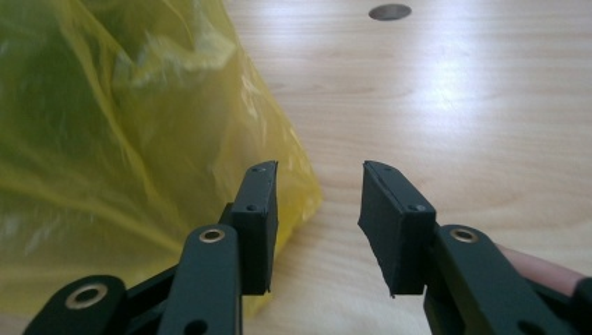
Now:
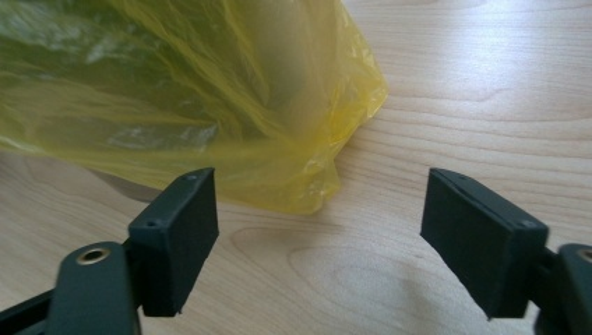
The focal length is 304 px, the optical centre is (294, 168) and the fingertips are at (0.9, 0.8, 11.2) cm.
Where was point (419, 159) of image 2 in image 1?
[359, 254]
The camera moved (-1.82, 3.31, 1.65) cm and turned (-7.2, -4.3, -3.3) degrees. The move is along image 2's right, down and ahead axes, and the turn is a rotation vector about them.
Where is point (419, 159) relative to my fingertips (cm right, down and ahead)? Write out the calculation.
Match in image 1: (359, 254)
Lens distortion: small
Corrected for the turn = (359, 254) rotated by (7.2, 4.3, 3.3) degrees = (377, 219)
Disparity in y = 219 − 159 = 60 px
Pixels from centre = 219 − 168 = 51 px
Depth = (focal length × move down − pixels from centre × move ahead) ÷ disparity = (304 × 3.31 − 51 × 1.65) ÷ 60 = (1006.24 − 84.15) ÷ 60 = 922.09 ÷ 60 = 15.4 cm
Right of the camera = (x − centre x) × depth ÷ focal length = (419 − 294) × 15.4 ÷ 304 = 6.3 cm
Down from the camera = (y − centre y) × depth ÷ focal length = (159 − 168) × 15.4 ÷ 304 = -0.5 cm
From the fingertips = (right, down, depth) − fingertips = (6.3, -0.5, 15.4) − (0.9, 0.8, 11.2) = (5.4, -1.3, 4.2) cm
Would closing now pinch that exact spot? no
